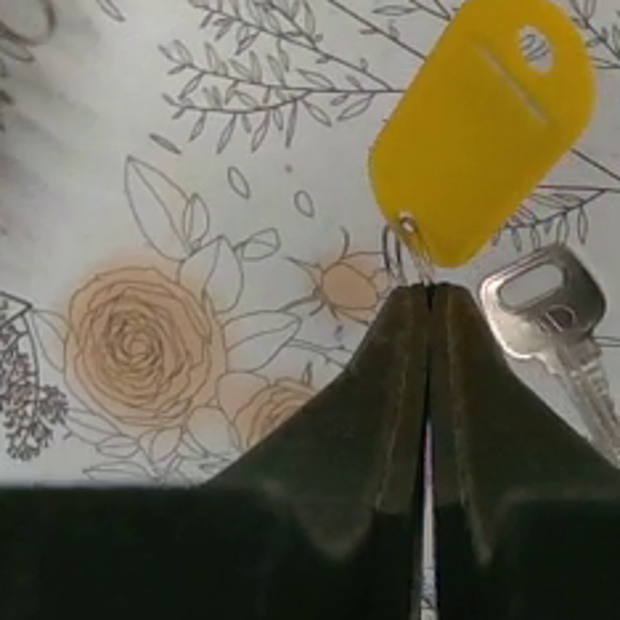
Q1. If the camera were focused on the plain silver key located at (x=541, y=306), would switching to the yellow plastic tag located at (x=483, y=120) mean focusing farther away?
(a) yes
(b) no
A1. b

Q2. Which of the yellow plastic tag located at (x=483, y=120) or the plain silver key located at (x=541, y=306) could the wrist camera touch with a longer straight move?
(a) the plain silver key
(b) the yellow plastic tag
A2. a

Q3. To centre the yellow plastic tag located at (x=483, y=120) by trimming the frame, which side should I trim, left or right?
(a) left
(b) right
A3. a

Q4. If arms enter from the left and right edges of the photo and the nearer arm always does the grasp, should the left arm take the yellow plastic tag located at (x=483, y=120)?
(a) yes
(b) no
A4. b

